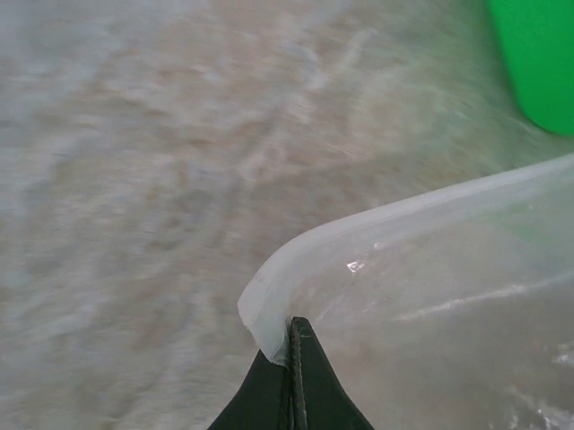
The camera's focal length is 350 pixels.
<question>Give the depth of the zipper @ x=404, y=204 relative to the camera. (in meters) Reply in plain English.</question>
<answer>Estimated at 0.218 m.</answer>
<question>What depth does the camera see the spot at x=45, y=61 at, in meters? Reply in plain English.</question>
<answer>Looks like 0.257 m.</answer>
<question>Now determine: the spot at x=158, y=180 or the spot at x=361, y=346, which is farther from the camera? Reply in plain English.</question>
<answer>Looks like the spot at x=158, y=180.</answer>
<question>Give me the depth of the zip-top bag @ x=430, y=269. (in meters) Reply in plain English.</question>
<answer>Roughly 0.196 m from the viewpoint.</answer>
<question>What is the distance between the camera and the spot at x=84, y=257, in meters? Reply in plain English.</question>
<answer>Maybe 0.198 m.</answer>
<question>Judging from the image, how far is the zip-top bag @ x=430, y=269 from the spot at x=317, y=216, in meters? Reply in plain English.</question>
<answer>0.071 m</answer>
